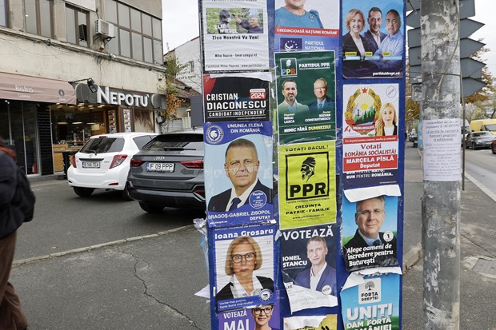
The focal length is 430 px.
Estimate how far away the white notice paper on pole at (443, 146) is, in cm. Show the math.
Edges: (441, 118), (441, 181)
Physical size: about 34.8 cm
Apparent size = 181 - 118 = 63 px
Distance = focal length * physical size / apparent size = 430 * 34.8 / 63 = 237.5 cm
